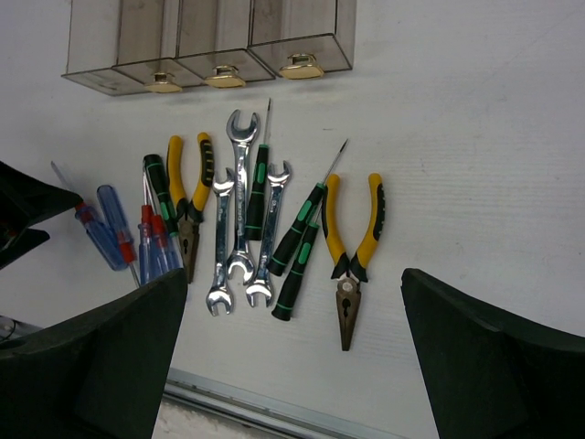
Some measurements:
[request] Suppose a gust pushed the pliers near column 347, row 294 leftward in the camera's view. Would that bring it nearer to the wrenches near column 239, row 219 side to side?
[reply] yes
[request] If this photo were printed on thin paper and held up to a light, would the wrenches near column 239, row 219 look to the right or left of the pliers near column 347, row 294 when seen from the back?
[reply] right
